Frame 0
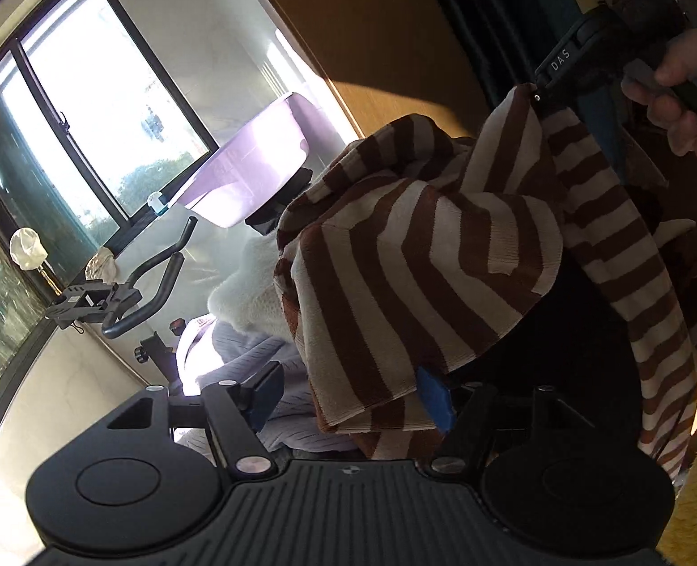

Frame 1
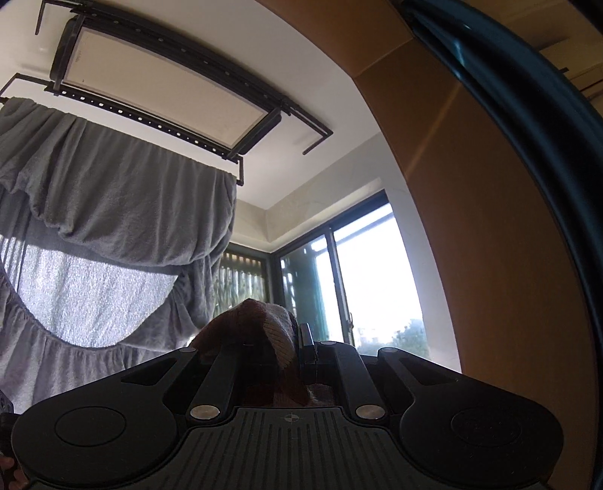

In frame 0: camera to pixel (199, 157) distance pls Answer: Maybe 111.2 centimetres.
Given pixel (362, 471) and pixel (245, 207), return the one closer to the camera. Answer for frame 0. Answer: Pixel (362, 471).
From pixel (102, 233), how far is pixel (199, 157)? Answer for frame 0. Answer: Roughly 53.7 centimetres in a straight line.
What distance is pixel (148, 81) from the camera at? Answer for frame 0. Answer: I'd say 91.1 centimetres.
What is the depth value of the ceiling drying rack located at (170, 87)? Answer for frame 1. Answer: Its depth is about 104.3 centimetres.
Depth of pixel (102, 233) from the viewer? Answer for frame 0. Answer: The camera is 110.9 centimetres from pixel (102, 233).
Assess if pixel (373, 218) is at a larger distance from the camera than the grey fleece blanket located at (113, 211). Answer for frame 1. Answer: yep
